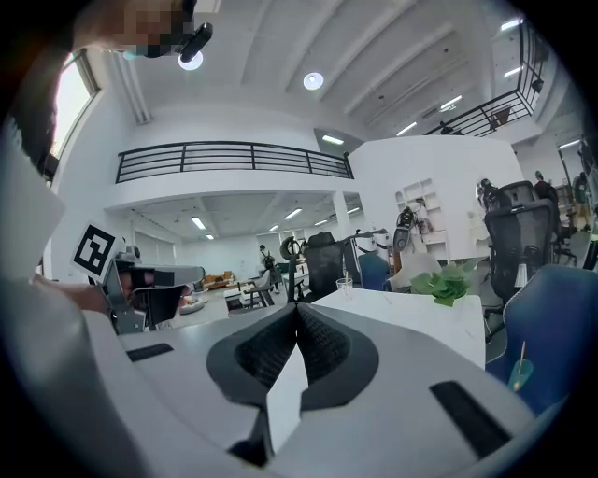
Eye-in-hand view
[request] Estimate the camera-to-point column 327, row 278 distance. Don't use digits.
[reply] One hundred sixty-four centimetres.
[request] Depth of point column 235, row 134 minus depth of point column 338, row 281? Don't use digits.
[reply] Two hundred eleven centimetres.
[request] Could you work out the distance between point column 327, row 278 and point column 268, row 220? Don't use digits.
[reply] Four hundred seventy-four centimetres.
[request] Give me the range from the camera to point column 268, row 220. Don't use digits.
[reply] Five hundred ninety-two centimetres.
